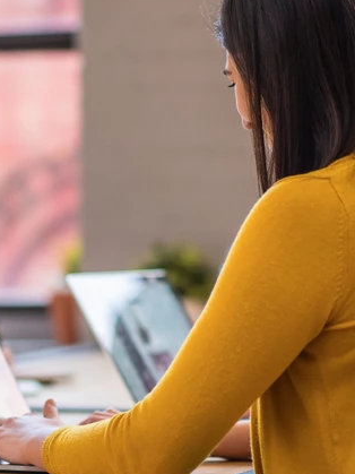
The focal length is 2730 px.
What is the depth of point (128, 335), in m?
3.538
